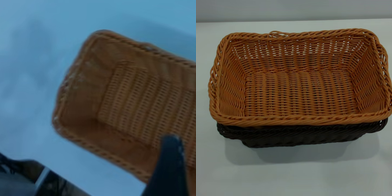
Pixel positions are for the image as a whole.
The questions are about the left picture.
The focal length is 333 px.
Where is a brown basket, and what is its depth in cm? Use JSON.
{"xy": [156, 108], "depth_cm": 63.4}
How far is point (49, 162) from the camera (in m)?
0.685
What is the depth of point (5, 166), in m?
1.617
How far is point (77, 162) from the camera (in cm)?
67.3
